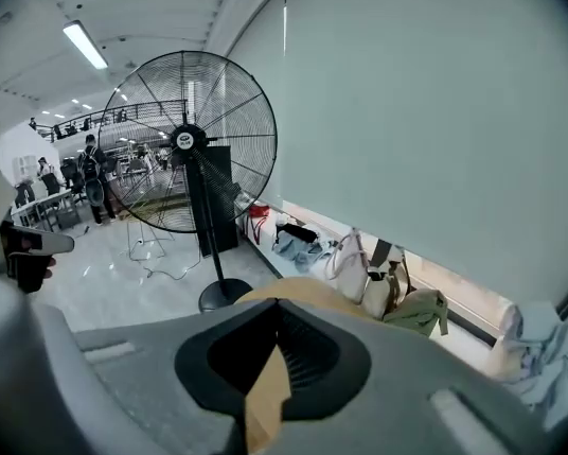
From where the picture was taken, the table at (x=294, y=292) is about sixty-six centimetres away.
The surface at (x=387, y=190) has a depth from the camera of sixty-two centimetres.
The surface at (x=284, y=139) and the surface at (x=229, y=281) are one hundred nineteen centimetres apart.
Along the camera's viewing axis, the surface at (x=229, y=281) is one hundred twenty-two centimetres out.
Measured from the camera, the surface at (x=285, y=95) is ninety-four centimetres away.
